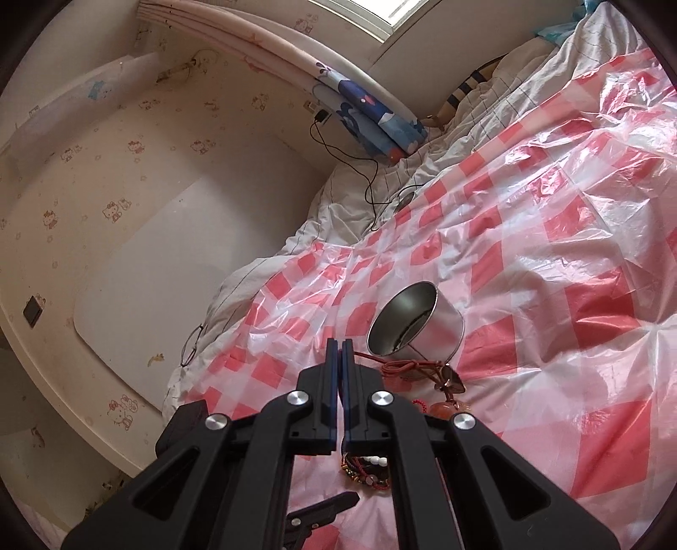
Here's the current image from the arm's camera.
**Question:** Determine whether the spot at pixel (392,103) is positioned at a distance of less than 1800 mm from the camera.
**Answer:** Yes

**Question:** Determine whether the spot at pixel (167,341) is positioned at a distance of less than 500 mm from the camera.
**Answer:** No

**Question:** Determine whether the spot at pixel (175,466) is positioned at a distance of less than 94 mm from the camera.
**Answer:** Yes

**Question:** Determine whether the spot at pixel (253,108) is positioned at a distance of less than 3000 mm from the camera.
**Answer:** Yes

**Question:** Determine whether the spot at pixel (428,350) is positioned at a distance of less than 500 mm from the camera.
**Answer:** Yes

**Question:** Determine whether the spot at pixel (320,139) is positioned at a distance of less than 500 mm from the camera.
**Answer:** No

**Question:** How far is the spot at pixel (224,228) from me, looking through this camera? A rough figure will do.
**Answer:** In camera coordinates, the spot at pixel (224,228) has a depth of 957 mm.

